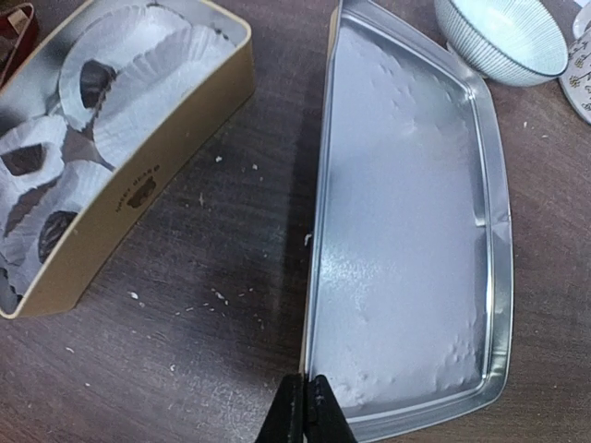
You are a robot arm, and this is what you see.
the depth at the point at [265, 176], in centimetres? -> 17.1 centimetres
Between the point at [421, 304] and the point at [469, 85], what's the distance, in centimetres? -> 13.3 centimetres
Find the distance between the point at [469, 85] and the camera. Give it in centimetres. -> 15.8 centimetres
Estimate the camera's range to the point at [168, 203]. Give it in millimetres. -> 164 millimetres
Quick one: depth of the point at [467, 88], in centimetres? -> 15.9 centimetres
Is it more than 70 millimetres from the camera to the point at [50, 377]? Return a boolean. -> True
